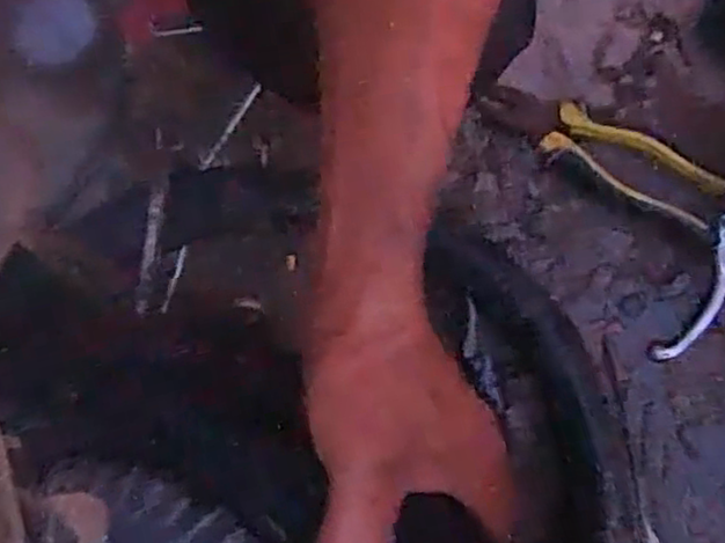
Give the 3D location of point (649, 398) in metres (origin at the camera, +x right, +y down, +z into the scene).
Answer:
(0.192, 0.084, 0.531)

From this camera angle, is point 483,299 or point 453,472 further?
point 483,299

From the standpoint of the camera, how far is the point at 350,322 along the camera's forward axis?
0.32 m

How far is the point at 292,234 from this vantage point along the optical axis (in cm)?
55.5

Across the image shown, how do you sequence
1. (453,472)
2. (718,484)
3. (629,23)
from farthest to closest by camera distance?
1. (629,23)
2. (718,484)
3. (453,472)

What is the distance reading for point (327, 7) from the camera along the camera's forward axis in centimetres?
30.8

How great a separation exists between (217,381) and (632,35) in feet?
1.26

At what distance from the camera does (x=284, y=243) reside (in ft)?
1.82

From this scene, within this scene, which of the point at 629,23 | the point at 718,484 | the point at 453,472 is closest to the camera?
the point at 453,472

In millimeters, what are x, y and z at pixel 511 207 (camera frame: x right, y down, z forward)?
(105, -45, 555)

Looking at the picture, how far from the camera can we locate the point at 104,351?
53.0 centimetres

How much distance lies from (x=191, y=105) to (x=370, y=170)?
0.30 meters

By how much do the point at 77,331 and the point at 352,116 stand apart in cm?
30.1

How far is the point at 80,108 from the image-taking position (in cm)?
56.7

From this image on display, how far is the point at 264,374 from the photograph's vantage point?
0.54 metres

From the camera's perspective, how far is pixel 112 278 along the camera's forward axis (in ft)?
1.78

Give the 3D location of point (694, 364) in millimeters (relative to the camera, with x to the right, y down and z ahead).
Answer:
(224, 62, 532)

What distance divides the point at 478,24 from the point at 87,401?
1.166 ft

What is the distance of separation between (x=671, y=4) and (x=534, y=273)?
230 millimetres

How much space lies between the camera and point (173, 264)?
55.2 cm

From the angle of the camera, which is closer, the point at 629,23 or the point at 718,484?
the point at 718,484

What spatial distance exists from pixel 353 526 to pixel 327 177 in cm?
13.3
